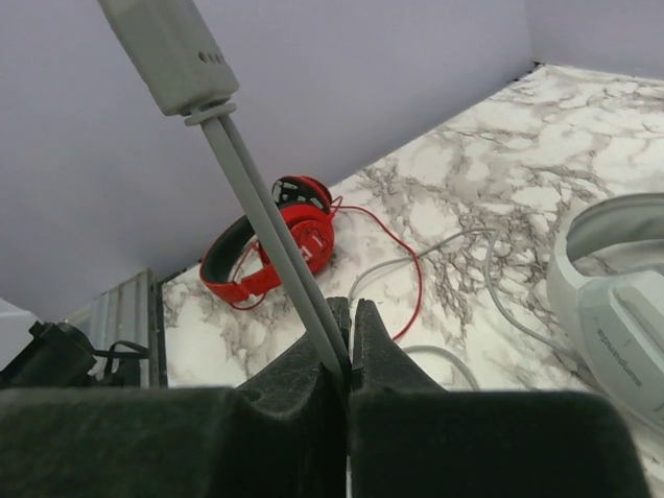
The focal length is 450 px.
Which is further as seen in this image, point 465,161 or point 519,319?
point 465,161

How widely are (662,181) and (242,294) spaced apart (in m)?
0.466

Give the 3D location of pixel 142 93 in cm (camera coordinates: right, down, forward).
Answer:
(-24.8, -20.5, 61.7)

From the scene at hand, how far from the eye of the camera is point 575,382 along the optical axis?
31.9 centimetres

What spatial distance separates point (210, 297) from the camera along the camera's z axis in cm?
60.9

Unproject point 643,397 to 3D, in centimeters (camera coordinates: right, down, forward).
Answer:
(18.2, 8.7, 24.8)

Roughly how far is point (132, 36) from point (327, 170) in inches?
26.34

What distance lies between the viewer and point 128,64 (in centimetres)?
59.6

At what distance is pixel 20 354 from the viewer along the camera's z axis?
15.49 inches

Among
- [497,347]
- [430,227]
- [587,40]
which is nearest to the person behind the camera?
[497,347]

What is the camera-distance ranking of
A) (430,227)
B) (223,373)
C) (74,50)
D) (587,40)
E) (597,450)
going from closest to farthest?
(597,450), (223,373), (430,227), (74,50), (587,40)

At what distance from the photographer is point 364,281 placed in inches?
19.85

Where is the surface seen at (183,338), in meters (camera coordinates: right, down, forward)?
(-0.179, 0.109, 0.565)

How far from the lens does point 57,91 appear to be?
586mm

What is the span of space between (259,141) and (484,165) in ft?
1.090

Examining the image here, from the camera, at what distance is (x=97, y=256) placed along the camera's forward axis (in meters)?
0.699

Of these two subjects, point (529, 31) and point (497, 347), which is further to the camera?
point (529, 31)

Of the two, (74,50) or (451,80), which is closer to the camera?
(74,50)

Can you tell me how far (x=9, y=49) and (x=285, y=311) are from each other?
442mm

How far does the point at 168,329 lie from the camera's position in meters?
0.593

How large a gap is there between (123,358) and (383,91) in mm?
529

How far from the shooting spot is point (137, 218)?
690 millimetres
